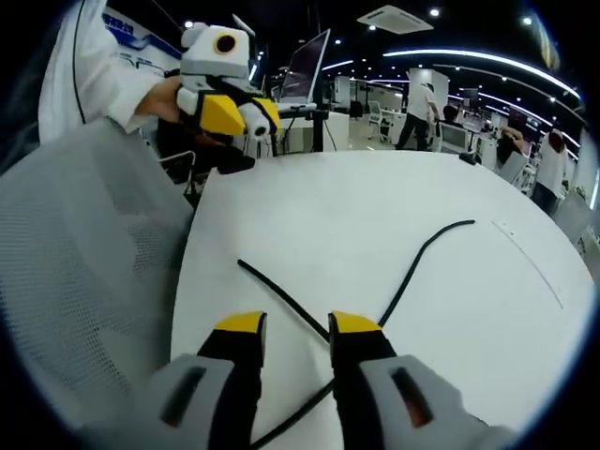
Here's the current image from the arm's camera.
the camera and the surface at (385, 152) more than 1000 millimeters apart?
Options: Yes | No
No
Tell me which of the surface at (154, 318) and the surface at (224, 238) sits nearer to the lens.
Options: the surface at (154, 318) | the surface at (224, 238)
the surface at (154, 318)
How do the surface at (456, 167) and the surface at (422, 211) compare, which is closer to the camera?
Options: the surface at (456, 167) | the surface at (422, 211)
the surface at (422, 211)
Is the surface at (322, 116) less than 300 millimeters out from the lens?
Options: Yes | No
No
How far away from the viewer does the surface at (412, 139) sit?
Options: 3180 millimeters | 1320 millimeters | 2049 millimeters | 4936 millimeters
3180 millimeters
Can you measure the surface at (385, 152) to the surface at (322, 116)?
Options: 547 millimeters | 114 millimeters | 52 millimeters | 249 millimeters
249 millimeters
